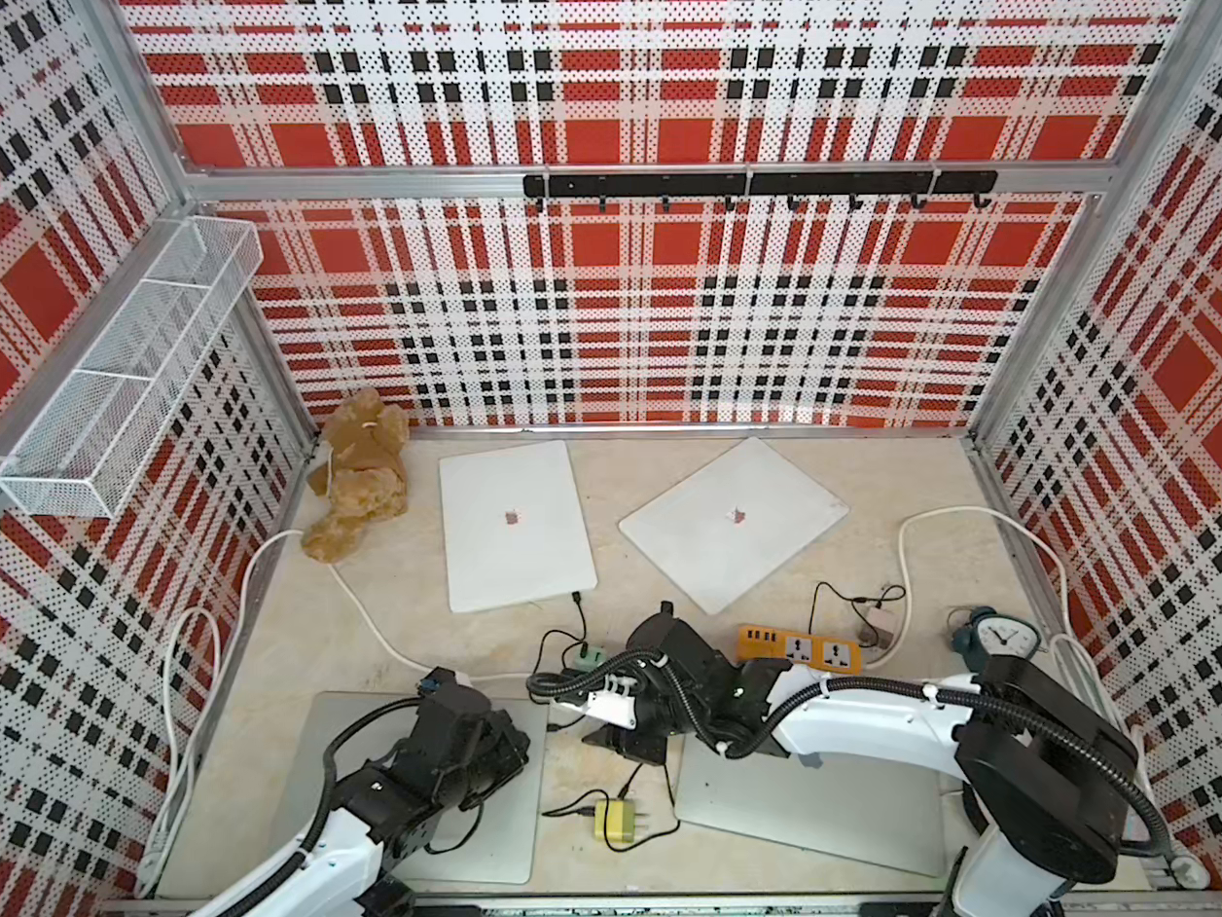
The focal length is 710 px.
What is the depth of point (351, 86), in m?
0.836
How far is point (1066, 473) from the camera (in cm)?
106.0
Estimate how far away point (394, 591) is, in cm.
105.2
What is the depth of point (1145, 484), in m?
0.899
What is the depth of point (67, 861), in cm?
73.5
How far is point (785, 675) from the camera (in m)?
0.629
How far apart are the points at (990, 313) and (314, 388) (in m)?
1.100
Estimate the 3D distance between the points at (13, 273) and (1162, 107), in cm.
123.9
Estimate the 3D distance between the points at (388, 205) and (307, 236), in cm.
13.0
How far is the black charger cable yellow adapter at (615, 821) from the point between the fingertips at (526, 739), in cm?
14.2
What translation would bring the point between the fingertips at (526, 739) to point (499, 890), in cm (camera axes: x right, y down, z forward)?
-2.0, 14.1, -7.6
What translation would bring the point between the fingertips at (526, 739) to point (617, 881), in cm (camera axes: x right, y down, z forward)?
11.0, 13.5, -6.9
